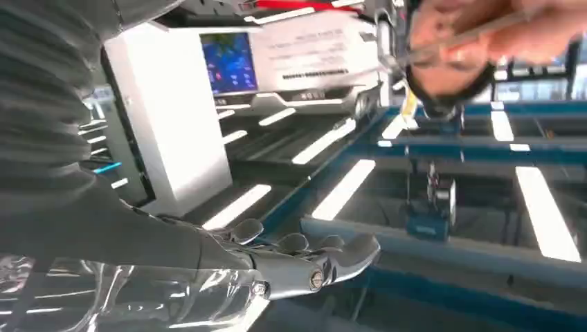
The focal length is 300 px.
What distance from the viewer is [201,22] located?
1.148 m

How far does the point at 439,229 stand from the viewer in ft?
6.117

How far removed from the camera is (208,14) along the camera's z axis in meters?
1.178

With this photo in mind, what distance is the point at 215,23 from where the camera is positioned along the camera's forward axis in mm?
1185

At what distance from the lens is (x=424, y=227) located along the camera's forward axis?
1911 millimetres

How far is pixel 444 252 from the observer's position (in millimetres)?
1940

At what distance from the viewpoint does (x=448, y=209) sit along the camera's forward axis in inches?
74.46

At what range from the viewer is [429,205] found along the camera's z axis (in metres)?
1.974
